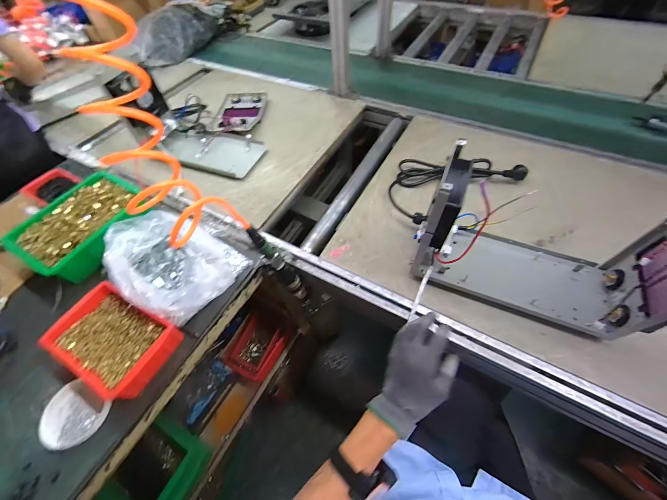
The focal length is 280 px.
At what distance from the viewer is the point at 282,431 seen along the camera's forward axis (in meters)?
1.159

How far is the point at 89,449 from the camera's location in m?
0.450

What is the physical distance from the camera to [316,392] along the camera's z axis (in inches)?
47.78

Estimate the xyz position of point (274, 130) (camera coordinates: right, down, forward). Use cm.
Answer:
(-18.2, -37.2, 87.4)

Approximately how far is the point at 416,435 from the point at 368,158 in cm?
69.9

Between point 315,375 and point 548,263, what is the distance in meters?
0.981

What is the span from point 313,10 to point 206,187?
1.182 m

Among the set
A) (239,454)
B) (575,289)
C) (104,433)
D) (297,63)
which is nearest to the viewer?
(104,433)

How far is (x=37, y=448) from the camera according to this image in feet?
1.447

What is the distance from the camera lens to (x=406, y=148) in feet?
2.677

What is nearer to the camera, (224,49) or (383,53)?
(383,53)

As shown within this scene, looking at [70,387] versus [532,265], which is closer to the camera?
[70,387]

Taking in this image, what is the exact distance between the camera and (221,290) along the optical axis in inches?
21.66

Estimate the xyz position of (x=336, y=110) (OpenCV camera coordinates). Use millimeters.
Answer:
(10, -479, 961)

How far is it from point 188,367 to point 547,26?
192.3 cm

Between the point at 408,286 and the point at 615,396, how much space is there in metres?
0.362

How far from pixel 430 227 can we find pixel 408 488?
41.1cm

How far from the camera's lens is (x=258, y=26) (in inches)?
56.24

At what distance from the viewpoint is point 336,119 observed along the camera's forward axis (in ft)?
2.994

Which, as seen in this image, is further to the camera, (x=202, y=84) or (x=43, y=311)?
(x=202, y=84)

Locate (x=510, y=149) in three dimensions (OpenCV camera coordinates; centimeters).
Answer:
(64.6, -36.6, 102.5)

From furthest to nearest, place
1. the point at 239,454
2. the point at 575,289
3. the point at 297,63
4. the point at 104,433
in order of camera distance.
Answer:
the point at 297,63, the point at 239,454, the point at 575,289, the point at 104,433

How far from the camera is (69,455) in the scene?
445mm
